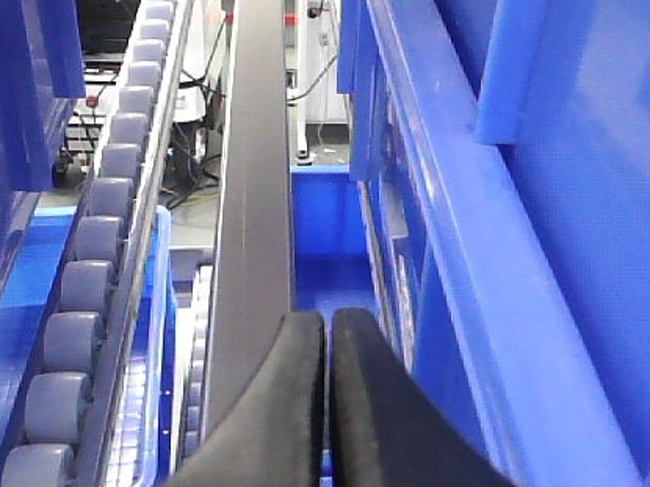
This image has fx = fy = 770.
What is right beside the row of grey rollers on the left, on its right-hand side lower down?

A blue plastic bin

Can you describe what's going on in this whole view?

The view looks past two dark gripper fingers toward a rack with metal rails and rows of grey rollers. Blue plastic bins and panels sit on both sides and below. In the background there is a floor with cables and some white equipment.

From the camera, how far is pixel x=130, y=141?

49.1cm

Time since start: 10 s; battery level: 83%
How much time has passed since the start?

10 s

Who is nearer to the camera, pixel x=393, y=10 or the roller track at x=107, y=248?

pixel x=393, y=10

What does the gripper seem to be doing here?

Reaching in among rails and blue bins

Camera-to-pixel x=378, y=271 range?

43.7cm

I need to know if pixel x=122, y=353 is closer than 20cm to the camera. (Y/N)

N

